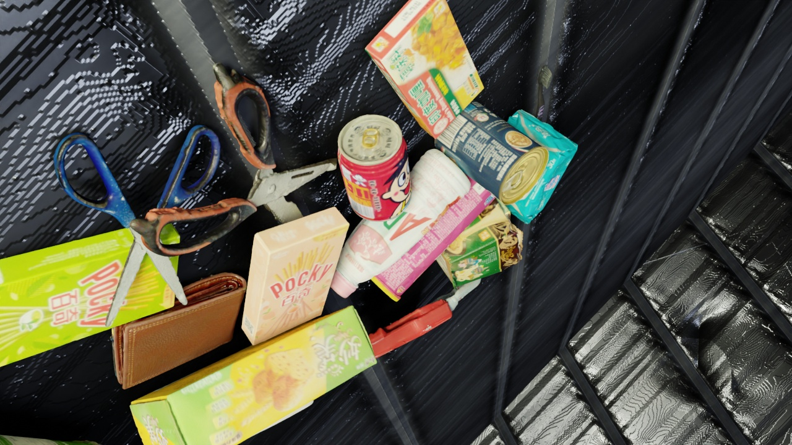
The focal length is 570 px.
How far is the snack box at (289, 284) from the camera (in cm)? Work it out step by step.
Edges: (335, 207), (251, 344)
Actual size ≈ 15.6 cm
Apparent size = sqrt((335 - 251)^2 + (344 - 207)^2) = 161 px
Distance = focal length * actual size / apparent size = 570 * 15.6 / 161 = 55.2 cm
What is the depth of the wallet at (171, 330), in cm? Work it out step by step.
Edges: (113, 359), (244, 294)
Actual size ≈ 14.1 cm
Apparent size = sqrt((244 - 113)^2 + (359 - 294)^2) = 146 px
Distance = focal length * actual size / apparent size = 570 * 14.1 / 146 = 55.0 cm
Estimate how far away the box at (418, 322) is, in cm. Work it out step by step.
Edges: (370, 341), (479, 283)
Actual size ≈ 18.7 cm
Apparent size = sqrt((479 - 370)^2 + (341 - 283)^2) = 123 px
Distance = focal length * actual size / apparent size = 570 * 18.7 / 123 = 86.7 cm
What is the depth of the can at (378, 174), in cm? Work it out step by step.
Edges: (368, 114), (379, 221)
Actual size ≈ 10.5 cm
Apparent size = sqrt((379 - 368)^2 + (221 - 114)^2) = 108 px
Distance = focal length * actual size / apparent size = 570 * 10.5 / 108 = 55.4 cm
